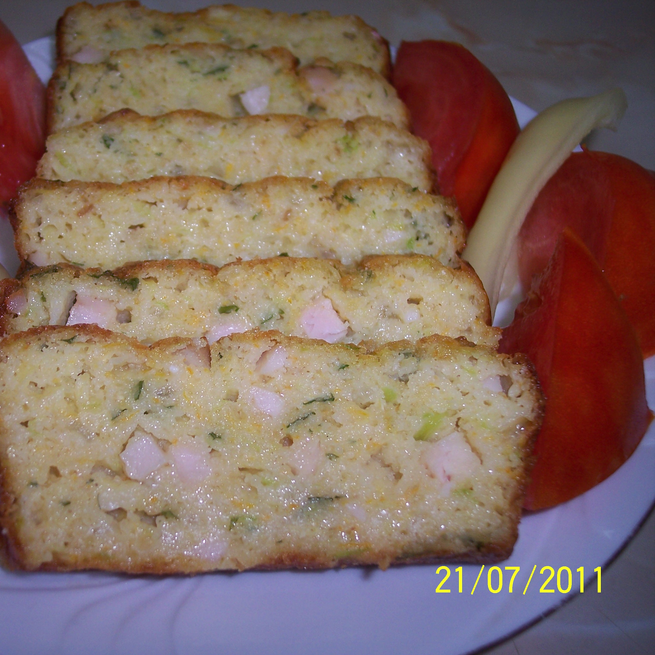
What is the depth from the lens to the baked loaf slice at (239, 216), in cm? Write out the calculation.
Edges: (12, 224), (461, 221)
Actual size across the view ≈ 11.8 cm
Size in pixels = √((461 - 12)² + (224 - 221)²) = 449 px
Focal length ≈ 1000 px
Distance from the camera = focal length × actual size / size in pixels = 1000 × 11.8 / 449 = 26.3 cm
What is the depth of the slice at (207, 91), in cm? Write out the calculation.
Edges: (47, 89), (390, 84)
Actual size across the view ≈ 10.7 cm
Size in pixels = √((390 - 47)² + (89 - 84)²) = 343 px
Distance from the camera = focal length × actual size / size in pixels = 1000 × 10.7 / 343 = 31.2 cm
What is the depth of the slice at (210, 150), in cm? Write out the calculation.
Edges: (46, 143), (429, 153)
Actual size across the view ≈ 10.9 cm
Size in pixels = √((429 - 46)² + (153 - 143)²) = 383 px
Distance from the camera = focal length × actual size / size in pixels = 1000 × 10.9 / 383 = 28.5 cm
